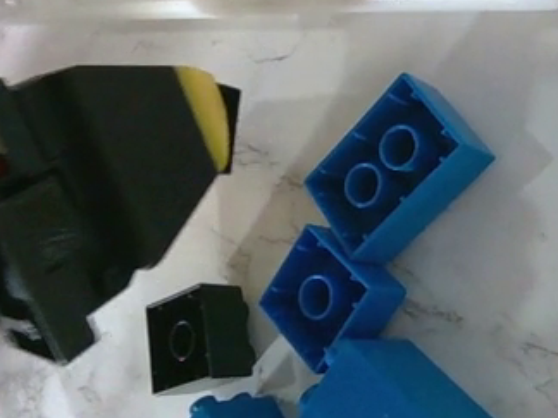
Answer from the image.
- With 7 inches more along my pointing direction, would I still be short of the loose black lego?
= no
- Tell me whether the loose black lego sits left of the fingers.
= yes
